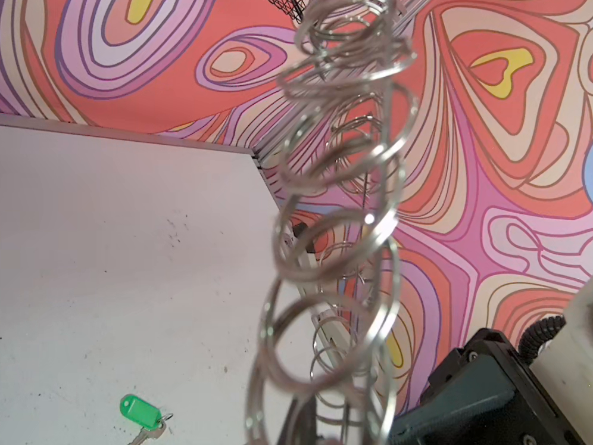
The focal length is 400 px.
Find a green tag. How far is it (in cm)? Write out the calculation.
Pixel: (136, 409)
Edge pixels: (121, 401), (159, 423)
Size in the image = sqrt((159 - 121)^2 + (423 - 401)^2) = 44 px
Real size ≈ 4.9 cm
Depth = focal length * real size / size in the image = 400 * 4.9 / 44 = 44.5 cm
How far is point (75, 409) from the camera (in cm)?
40.4
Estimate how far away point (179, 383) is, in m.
0.500
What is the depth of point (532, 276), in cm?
72.3
